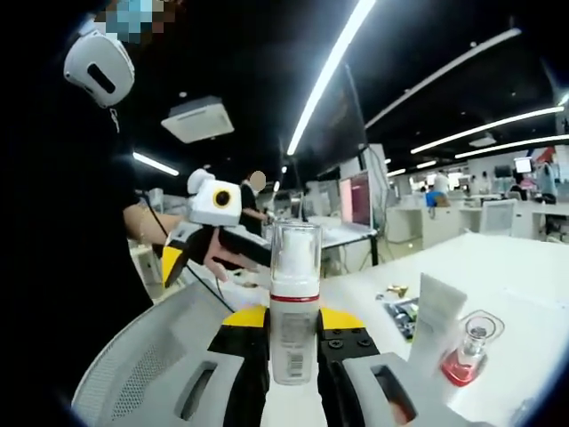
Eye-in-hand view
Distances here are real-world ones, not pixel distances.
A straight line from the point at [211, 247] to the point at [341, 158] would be 62 cm long.
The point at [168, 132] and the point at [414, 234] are 530 cm apart.
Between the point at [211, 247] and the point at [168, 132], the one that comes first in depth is the point at [211, 247].
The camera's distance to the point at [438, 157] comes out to 413 cm.
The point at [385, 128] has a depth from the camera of 387 cm.
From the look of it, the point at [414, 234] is 338 cm from the camera.
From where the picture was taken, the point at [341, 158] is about 72 cm away.
